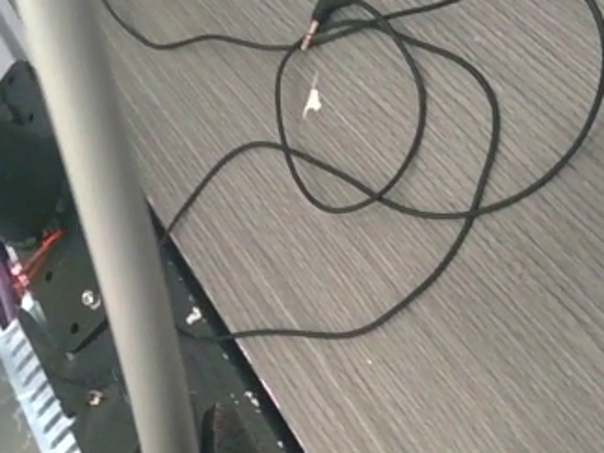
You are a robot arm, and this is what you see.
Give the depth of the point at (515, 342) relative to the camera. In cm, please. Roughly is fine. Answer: 31 centimeters
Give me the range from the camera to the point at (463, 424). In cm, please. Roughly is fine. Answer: 31 centimeters
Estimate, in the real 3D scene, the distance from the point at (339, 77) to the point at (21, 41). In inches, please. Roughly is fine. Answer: 10 inches
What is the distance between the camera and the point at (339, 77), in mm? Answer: 390 millimeters
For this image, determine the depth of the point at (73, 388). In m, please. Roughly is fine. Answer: 0.42 meters
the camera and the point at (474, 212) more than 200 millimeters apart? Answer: yes
